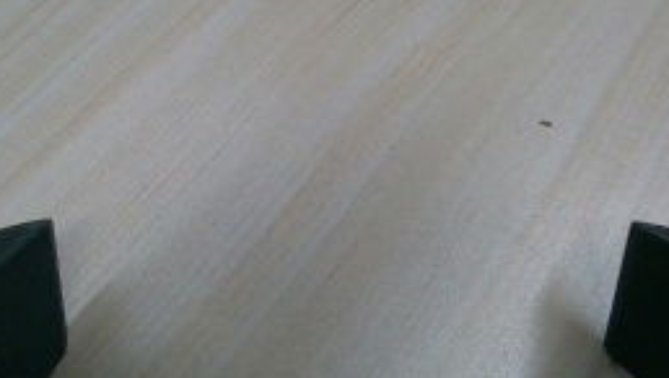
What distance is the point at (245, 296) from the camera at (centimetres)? around 10.0cm
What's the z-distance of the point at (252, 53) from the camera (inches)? around 5.0in
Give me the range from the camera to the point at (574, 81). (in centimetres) around 12.9cm
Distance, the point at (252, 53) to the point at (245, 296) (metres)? around 0.056m
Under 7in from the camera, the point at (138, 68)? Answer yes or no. yes
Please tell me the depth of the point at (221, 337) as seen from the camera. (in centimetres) around 9.6cm
